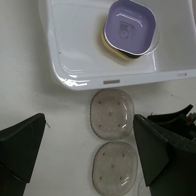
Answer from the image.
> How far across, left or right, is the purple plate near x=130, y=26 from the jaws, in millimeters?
108 mm to the right to line up with the purple plate near x=130, y=26.
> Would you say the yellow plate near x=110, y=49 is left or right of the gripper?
Right, I think.
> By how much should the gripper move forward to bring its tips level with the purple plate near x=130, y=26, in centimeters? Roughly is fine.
It's 38 cm.
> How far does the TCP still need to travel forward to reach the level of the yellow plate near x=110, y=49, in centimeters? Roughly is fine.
I'd say 32 cm.
